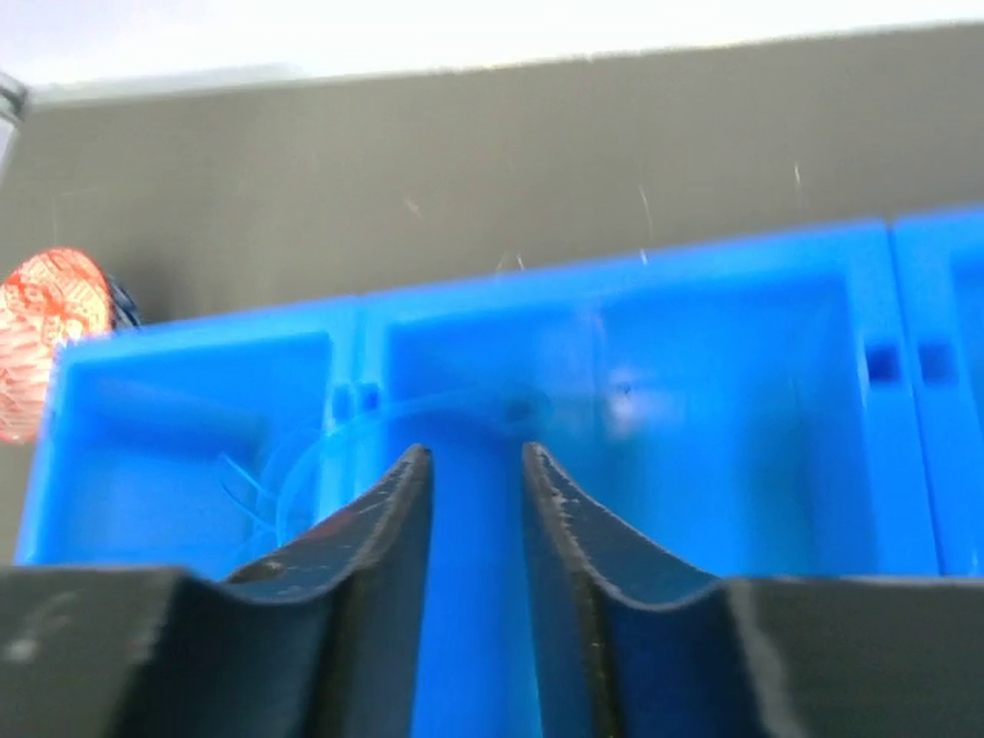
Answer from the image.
Measure the sideways offset of the blue bin located at (938,245) from the jaws. Round it.
Right 4 inches
To get my fingers lined up with the round orange-and-white speckled disc, which way and how far do I move sideways? Round it.
Left 11 inches
How far in front of the tool tip does the round orange-and-white speckled disc sit along the gripper's pointing direction, ignoring sideways offset? Round it.
8 inches
